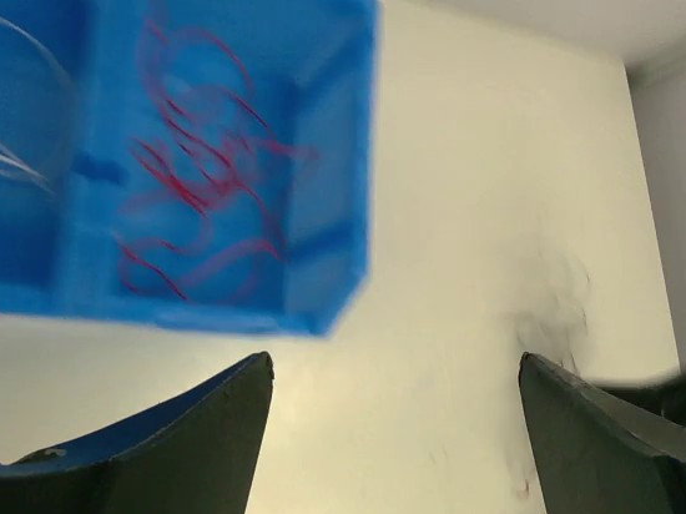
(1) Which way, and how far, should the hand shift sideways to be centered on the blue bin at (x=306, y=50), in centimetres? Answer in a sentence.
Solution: In the left-right direction, the blue bin at (x=306, y=50) is displaced from the claw by 7.2 centimetres left.
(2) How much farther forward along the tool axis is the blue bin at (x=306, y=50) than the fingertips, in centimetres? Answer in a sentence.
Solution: The blue bin at (x=306, y=50) lies ahead of the gripper tips, along the gripper axis, by 31.8 centimetres.
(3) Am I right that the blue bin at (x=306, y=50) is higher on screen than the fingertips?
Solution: Yes.
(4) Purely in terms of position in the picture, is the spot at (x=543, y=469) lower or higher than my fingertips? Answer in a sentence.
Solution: In the picture, the spot at (x=543, y=469) appears lower than the fingertips.
